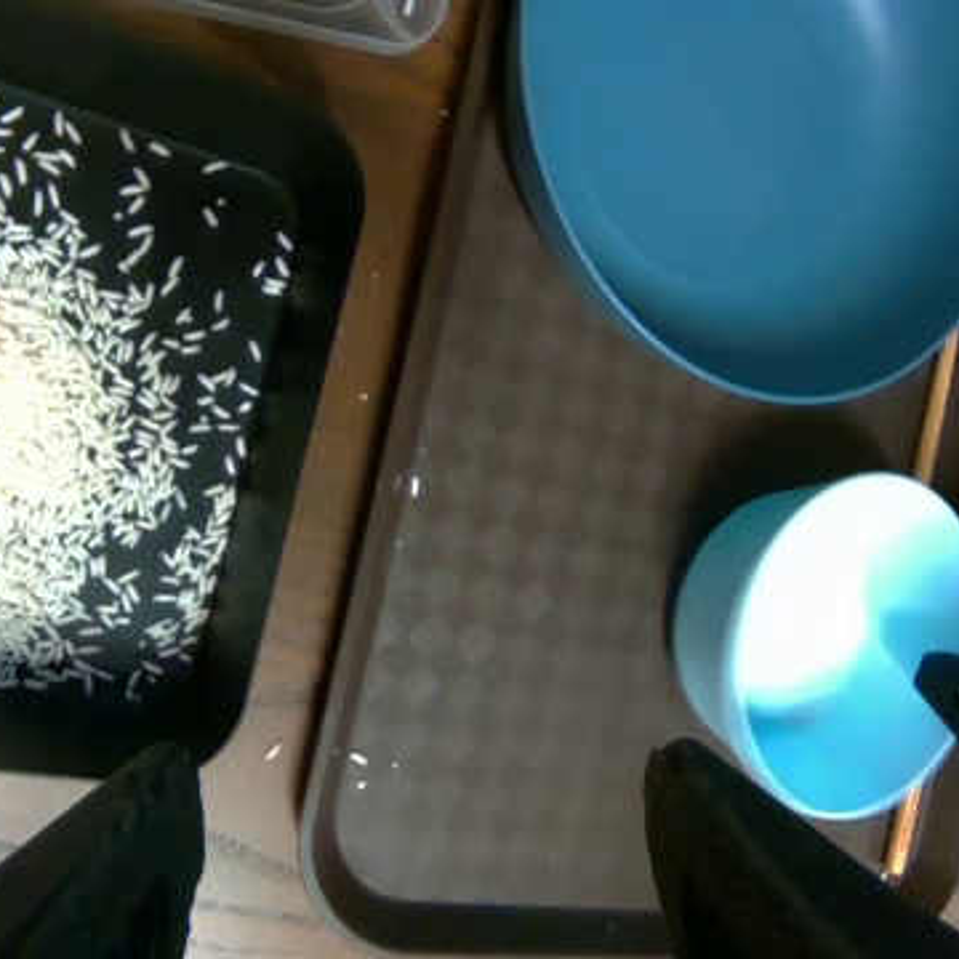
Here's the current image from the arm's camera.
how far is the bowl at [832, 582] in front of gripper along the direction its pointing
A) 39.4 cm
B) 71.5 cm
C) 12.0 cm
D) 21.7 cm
D
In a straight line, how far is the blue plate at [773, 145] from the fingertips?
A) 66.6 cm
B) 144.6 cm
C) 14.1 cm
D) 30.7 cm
D
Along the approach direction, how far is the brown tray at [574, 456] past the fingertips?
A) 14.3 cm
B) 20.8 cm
B
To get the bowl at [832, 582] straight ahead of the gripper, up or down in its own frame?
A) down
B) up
A
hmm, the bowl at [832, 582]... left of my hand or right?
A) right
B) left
A
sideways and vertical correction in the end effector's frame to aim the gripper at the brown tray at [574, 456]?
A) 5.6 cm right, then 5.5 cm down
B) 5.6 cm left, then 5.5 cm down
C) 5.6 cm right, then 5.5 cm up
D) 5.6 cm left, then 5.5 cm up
A
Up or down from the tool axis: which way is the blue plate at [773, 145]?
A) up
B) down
A
